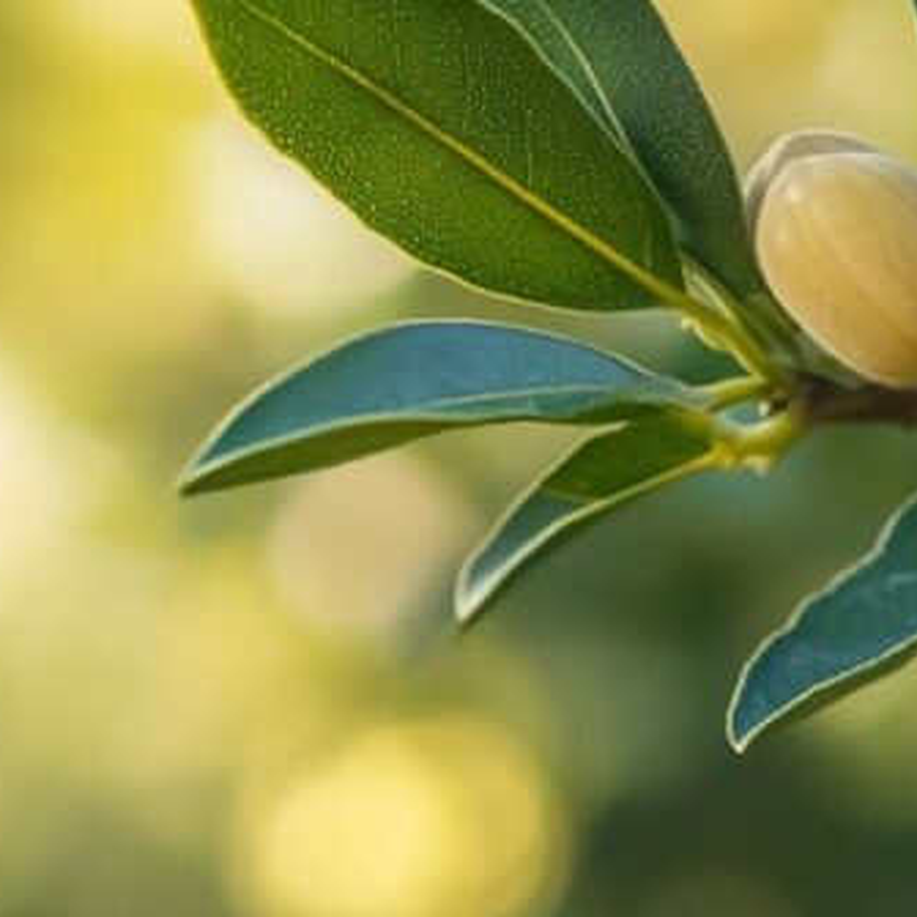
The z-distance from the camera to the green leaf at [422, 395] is 32.0 cm.
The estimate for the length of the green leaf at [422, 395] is 3.3 cm.
